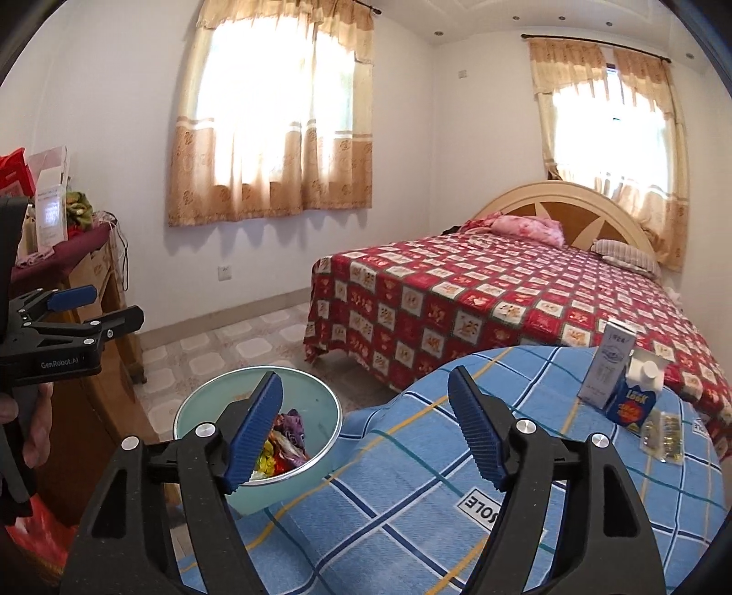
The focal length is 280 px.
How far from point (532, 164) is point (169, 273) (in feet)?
9.761

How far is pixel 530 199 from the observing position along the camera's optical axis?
2107mm

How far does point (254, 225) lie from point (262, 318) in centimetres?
64.1

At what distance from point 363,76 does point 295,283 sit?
177.5 cm

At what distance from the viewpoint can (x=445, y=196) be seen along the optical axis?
9.062ft

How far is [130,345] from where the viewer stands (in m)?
1.030

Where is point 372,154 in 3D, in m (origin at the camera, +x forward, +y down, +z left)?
(2.042, -1.157, -0.086)

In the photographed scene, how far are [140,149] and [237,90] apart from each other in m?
0.669

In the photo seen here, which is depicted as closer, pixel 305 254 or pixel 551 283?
pixel 551 283

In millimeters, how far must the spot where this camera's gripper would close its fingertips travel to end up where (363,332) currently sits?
951

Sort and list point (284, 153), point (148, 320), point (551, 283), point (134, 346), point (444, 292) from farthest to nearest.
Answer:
1. point (284, 153)
2. point (148, 320)
3. point (134, 346)
4. point (551, 283)
5. point (444, 292)

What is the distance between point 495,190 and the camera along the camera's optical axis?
2.359m

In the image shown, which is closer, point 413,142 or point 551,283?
point 551,283

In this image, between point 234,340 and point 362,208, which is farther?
point 362,208

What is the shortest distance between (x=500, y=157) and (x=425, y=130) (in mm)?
836

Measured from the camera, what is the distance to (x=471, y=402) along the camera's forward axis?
9.1 centimetres

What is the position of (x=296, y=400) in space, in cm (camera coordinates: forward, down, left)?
(42.2, 15.8, 10.3)

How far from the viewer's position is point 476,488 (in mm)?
216

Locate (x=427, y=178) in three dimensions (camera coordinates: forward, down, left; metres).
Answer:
(2.768, -1.303, -0.707)

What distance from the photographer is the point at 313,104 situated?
1535 millimetres

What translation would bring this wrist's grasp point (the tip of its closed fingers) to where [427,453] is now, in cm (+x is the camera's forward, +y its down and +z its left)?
(12.9, 12.3, -6.7)

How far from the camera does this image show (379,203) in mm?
2413

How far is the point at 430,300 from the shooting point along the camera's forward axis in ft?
2.637

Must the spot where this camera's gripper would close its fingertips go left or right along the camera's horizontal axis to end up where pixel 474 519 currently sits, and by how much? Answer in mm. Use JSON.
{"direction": "right", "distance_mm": 101}

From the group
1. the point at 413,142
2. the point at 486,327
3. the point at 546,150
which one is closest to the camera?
the point at 486,327

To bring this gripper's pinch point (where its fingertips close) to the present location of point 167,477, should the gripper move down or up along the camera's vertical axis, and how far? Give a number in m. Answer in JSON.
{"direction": "down", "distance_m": 0.017}

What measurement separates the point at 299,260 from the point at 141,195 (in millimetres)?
1219
